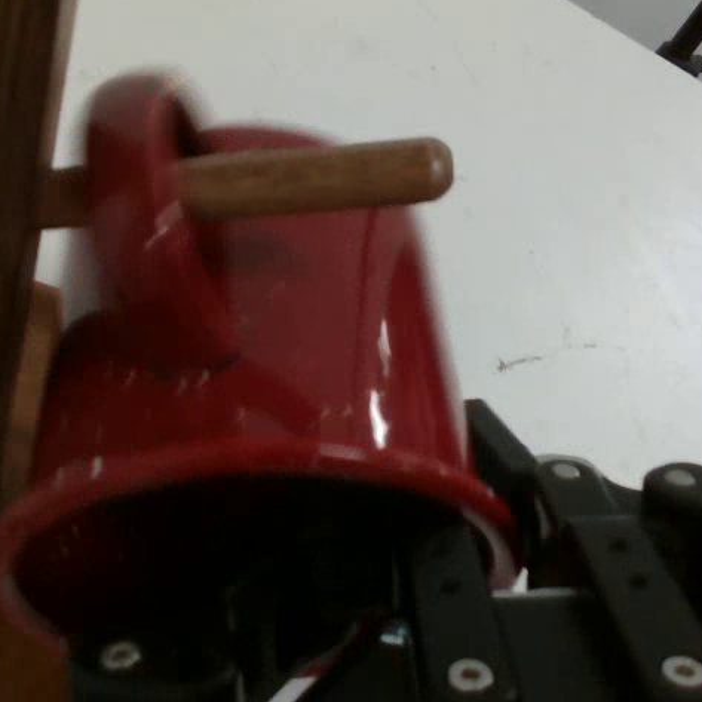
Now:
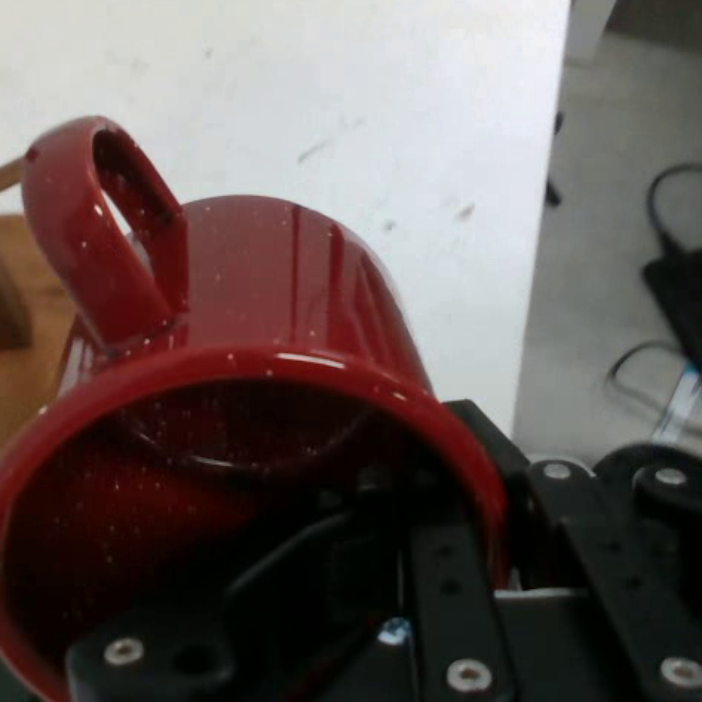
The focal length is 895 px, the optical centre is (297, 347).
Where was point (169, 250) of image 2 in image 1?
moved
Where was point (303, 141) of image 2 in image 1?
[504, 347]
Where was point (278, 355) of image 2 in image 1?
moved
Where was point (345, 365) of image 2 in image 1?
moved
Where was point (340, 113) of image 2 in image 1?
[560, 327]
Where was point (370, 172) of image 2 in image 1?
[595, 432]
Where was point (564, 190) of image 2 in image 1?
hidden
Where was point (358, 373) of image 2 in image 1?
moved
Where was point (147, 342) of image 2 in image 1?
moved
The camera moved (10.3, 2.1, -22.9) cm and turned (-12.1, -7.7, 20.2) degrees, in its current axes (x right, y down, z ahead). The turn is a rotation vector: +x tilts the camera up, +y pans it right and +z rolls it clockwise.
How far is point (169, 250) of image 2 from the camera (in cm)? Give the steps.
In image 1: it moved, so can't triangulate
Depth ≈ 17.7 cm
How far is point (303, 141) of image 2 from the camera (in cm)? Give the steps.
In image 1: (504, 347)
Lens distortion: small
Without the rotation = (504, 347) rotated by (12.1, 7.7, -20.2) degrees = (594, 55)
Parallax in x = 594 - 303 = 291 px
Pixels from centre = 594 - 297 = 297 px
Depth = (focal length * move right - pixels from centre * move ahead) / parallax = (895 * 10.3 - 297 * (-22.9)) / 291 = (9218.5 - (-6801.3)) / 291 = 16019.8 / 291 = 55.1 cm
